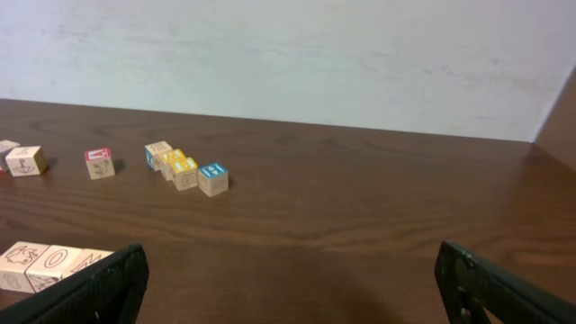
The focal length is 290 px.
camera depth of point column 505, row 159 (centimetres): 55
est. distance point column 480, row 88 to point column 562, row 208 (centimetres): 26
measured depth of point column 299, row 112 (centimetres): 60
